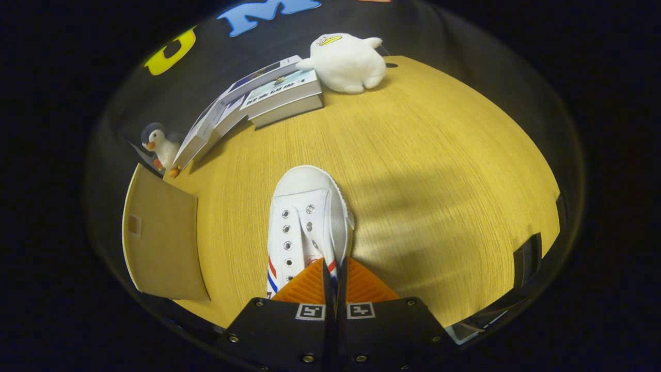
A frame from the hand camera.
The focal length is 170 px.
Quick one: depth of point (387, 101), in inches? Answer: 9.4 inches
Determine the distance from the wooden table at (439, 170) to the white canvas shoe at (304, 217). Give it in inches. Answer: 6.5 inches
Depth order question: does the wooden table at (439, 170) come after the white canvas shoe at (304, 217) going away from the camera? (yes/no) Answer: yes
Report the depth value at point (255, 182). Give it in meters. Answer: 0.253 meters
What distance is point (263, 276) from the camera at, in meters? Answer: 0.190 meters
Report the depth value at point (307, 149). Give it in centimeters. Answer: 24.5 centimeters
